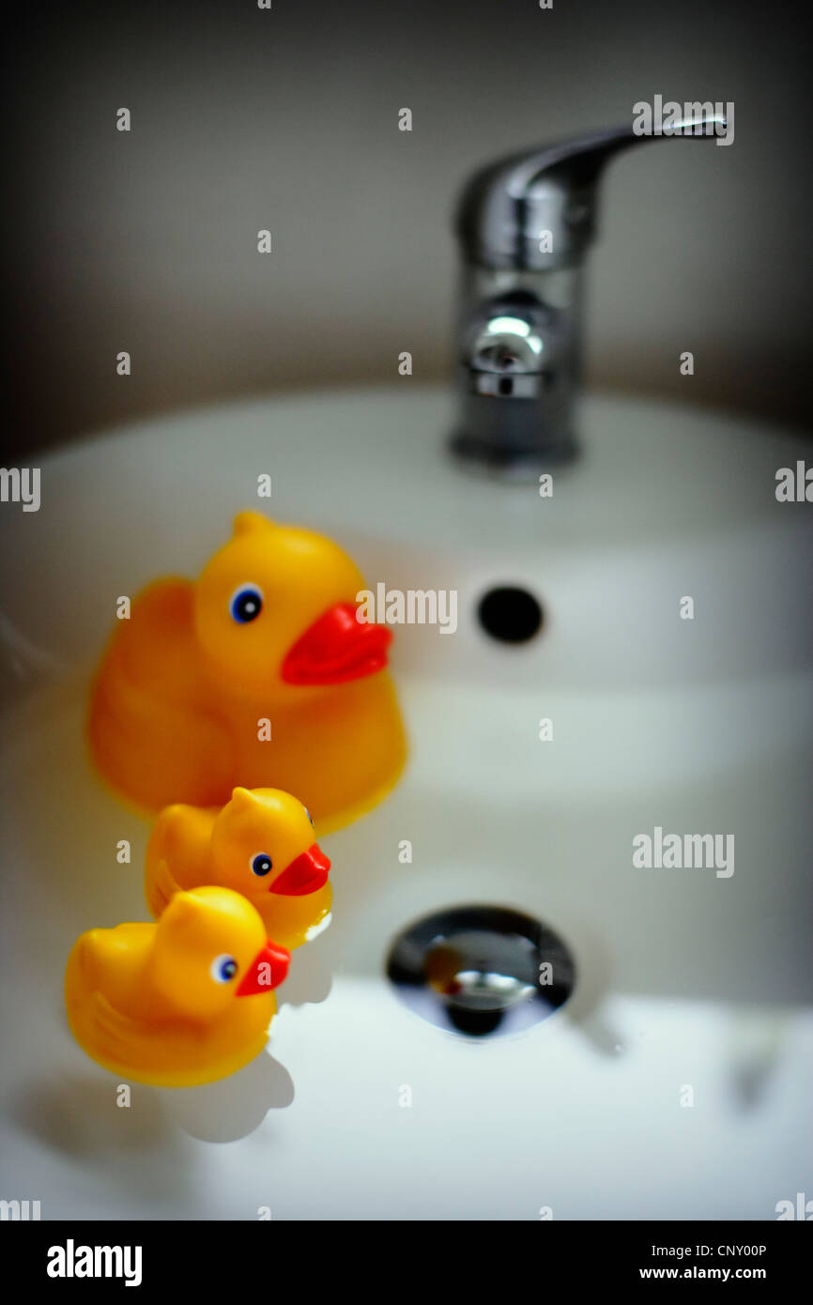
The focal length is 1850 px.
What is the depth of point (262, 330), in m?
0.76
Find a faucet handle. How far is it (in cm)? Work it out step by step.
Location: (547, 200)
Opposite edges: (464, 250), (719, 114)
Size in the image = √((719 − 464)² + (250 − 114)²) = 289 px
Actual size ≈ 10.5 cm
Depth = focal length × actual size ÷ size in the image = 1850 × 10.5 ÷ 289 = 67.2 cm
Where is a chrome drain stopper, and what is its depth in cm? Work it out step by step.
Location: (481, 970)
Opposite edges: (387, 963), (575, 976)
Size in the image = √((575 − 387)² + (976 − 963)²) = 188 px
Actual size ≈ 6.2 cm
Depth = focal length × actual size ÷ size in the image = 1850 × 6.2 ÷ 188 = 61.0 cm
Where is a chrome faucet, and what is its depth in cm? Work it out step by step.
Location: (530, 298)
Opposite edges: (491, 468), (564, 141)
Size in the image = √((564 − 491)² + (468 − 141)²) = 335 px
Actual size ≈ 12.4 cm
Depth = focal length × actual size ÷ size in the image = 1850 × 12.4 ÷ 335 = 68.5 cm
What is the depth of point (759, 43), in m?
0.69
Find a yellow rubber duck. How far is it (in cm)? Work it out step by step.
Location: (251, 684)
Opposite edges: (91, 710), (384, 661)
Size in the image = √((384 − 91)² + (710 − 661)²) = 297 px
Actual size ≈ 10.6 cm
Depth = focal length × actual size ÷ size in the image = 1850 × 10.6 ÷ 297 = 66.0 cm
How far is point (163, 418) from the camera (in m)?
0.76
